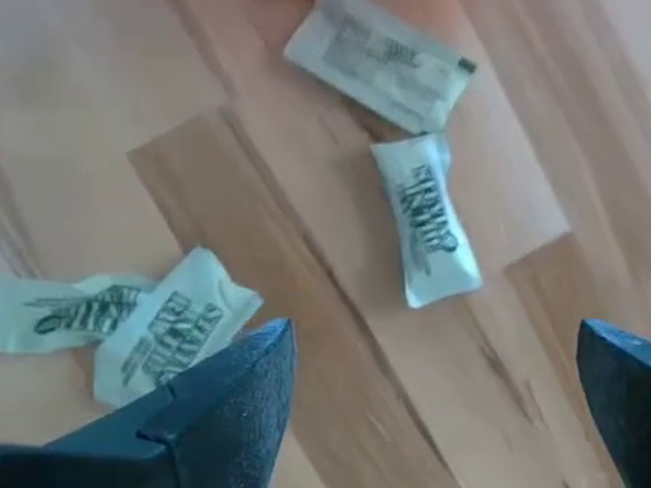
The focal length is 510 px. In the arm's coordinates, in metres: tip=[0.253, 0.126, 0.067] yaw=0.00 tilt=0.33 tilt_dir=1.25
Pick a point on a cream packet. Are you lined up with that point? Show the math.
Cream packet: at (183, 322)
Spot straight below the gripper: (399, 294)
Error right in the image ≈ -0.075 m
Error up in the image ≈ -0.008 m
Image right, in the arm's axes = (cos(yaw), sin(yaw)) = (cos(0.00), sin(0.00)) = (1.000, 0.000)
Image up, in the arm's axes = (-sin(yaw), cos(yaw)) = (0.000, 1.000)
Move = error right * image right + error up * image up = -0.075 * (1.000, 0.000) + (-0.008) * (0.000, 1.000) = (-0.075, -0.008) m
Goal = tip + move = (0.253, 0.126) + (-0.075, -0.008) = (0.178, 0.118) m
Distance to move = sqrt((-0.075)^2 + (-0.008)^2) = 0.075 m
Lined up (within 0.02 m)? 0.075 >= 0.02, so no
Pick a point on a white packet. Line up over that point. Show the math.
White packet: at (354, 45)
Spot straight below the gripper: (399, 294)
Error right in the image ≈ -0.017 m
Error up in the image ≈ 0.089 m
Image right, in the arm's axes = (cos(yaw), sin(yaw)) = (cos(0.00), sin(0.00)) = (1.000, 0.000)
Image up, in the arm's axes = (-sin(yaw), cos(yaw)) = (0.000, 1.000)
Move = error right * image right + error up * image up = -0.017 * (1.000, 0.000) + 0.089 * (0.000, 1.000) = (-0.017, 0.089) m
Goal = tip + move = (0.253, 0.126) + (-0.017, 0.089) = (0.236, 0.215) m
Distance to move = sqrt((-0.017)^2 + 0.089^2) = 0.091 m
Lined up already (within 0.02 m)? 0.091 >= 0.02, so no
